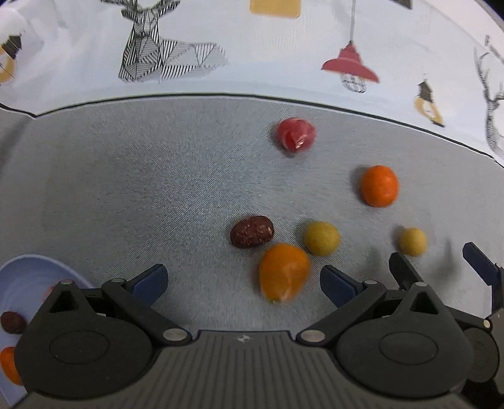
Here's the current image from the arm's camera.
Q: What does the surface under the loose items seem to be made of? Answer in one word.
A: Fabric
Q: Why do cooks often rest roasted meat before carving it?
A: To keep its juices in
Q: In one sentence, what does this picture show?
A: It shows a handful of small fruit-like items spread over a cloth, with parts of a black gripper in the foreground.
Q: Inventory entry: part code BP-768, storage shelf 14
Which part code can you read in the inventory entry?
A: The part code is BP-768.
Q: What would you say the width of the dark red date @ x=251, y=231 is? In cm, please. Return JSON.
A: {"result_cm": 2}
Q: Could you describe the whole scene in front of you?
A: Several small round and oval items that look like fruit, in red, orange, yellow-brown and dark brown, are scattered on a grey cloth. Behind them is a white strip printed with deer and lamps, and a pale plate with more items sits at the left edge. Black gripper parts with dark blue pads show along the bottom and right.
